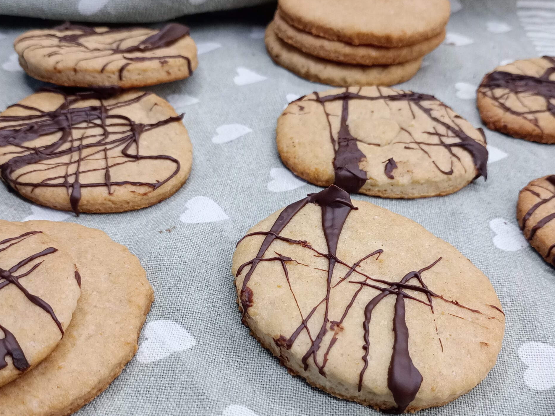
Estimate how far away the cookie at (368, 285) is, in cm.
16.6
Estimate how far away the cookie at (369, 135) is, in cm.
22.7
